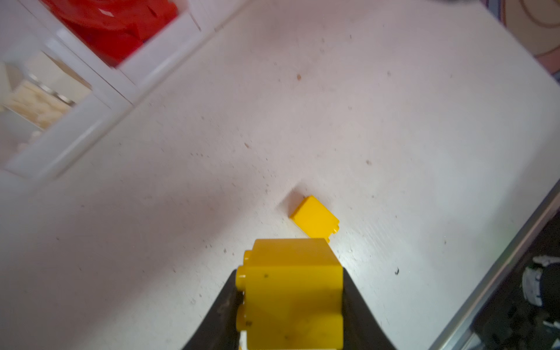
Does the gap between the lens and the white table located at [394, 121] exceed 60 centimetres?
No.

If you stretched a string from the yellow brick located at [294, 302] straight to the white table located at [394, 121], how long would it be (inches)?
10.1 inches.

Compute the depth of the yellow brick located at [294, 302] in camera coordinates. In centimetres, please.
7.4 centimetres.

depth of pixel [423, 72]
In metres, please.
0.276 metres.

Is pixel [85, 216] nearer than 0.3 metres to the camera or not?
Yes.

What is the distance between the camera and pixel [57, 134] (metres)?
0.179 metres.

